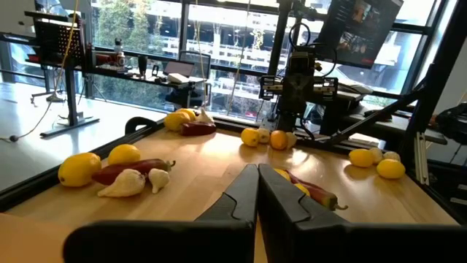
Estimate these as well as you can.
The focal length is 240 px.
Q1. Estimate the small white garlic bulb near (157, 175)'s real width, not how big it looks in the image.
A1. 30 millimeters

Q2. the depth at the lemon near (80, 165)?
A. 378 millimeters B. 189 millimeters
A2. A

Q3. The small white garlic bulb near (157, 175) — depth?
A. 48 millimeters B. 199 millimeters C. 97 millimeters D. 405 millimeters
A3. D

